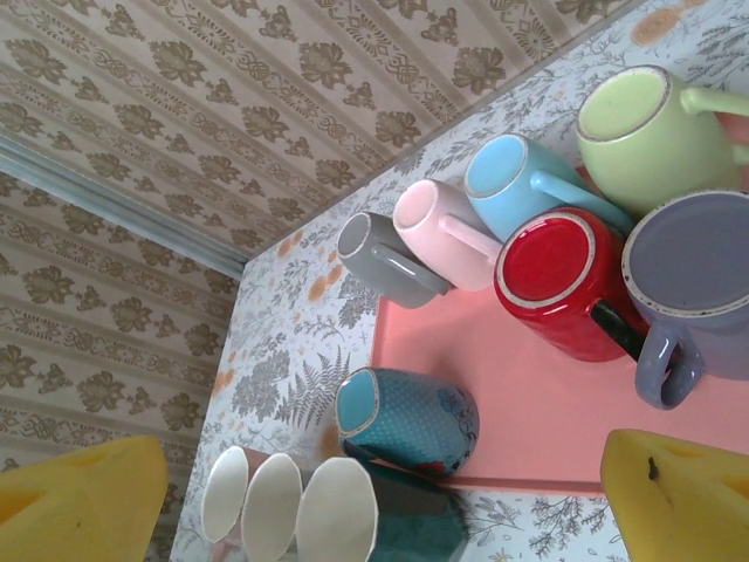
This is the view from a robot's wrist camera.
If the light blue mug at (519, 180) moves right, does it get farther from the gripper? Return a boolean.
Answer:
true
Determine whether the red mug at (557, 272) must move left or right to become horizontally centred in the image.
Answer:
left
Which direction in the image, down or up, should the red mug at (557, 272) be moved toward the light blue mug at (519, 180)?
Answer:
up
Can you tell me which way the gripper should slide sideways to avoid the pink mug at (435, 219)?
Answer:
left
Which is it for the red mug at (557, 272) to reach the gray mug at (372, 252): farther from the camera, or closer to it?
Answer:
farther
